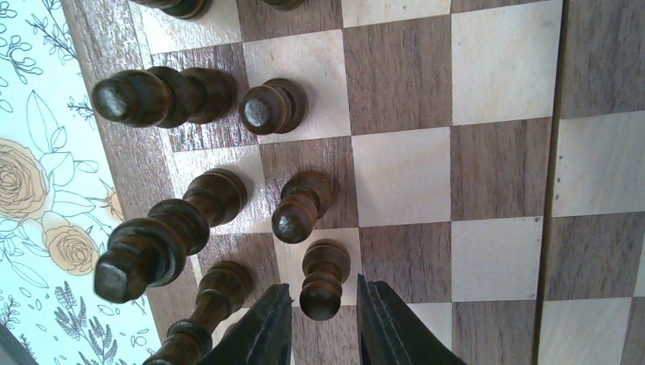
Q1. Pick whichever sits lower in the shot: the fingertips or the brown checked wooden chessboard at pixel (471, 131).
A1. the fingertips

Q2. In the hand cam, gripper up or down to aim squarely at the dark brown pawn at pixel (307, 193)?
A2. up

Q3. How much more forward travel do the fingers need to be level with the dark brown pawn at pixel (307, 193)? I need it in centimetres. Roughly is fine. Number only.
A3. 1

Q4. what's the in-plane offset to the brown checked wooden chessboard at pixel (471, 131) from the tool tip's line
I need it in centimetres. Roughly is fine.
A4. 4 to the right, then 4 up

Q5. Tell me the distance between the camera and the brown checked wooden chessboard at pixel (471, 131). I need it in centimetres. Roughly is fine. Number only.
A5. 10

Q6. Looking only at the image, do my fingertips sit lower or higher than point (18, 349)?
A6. higher

